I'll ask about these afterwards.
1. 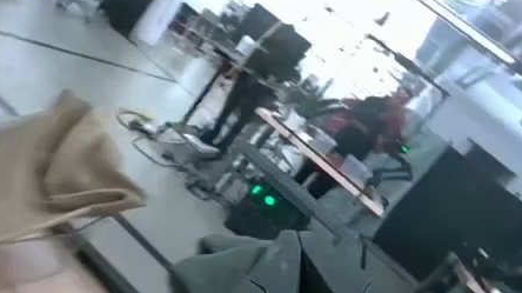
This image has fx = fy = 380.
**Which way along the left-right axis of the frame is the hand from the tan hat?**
right

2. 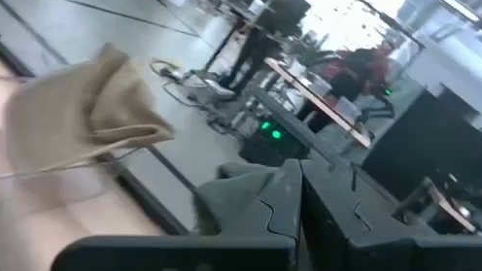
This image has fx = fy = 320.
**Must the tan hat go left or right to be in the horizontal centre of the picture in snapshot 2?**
right

